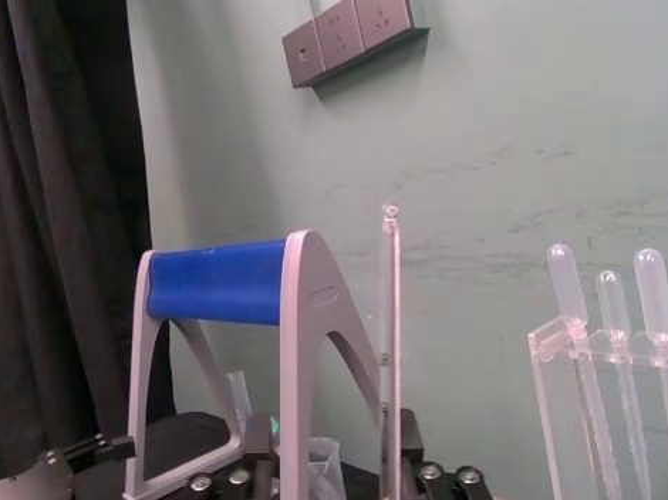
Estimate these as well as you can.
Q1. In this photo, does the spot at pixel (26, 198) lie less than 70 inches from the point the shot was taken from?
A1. Yes

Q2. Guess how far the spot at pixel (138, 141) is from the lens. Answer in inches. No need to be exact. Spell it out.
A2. Forty-nine inches

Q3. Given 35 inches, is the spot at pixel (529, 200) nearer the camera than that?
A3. Yes

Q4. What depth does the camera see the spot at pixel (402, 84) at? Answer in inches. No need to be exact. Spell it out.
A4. Thirty-one inches

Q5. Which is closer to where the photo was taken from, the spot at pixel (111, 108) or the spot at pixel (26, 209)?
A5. The spot at pixel (26, 209)

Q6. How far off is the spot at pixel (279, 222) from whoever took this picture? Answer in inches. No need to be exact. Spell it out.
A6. Forty-three inches

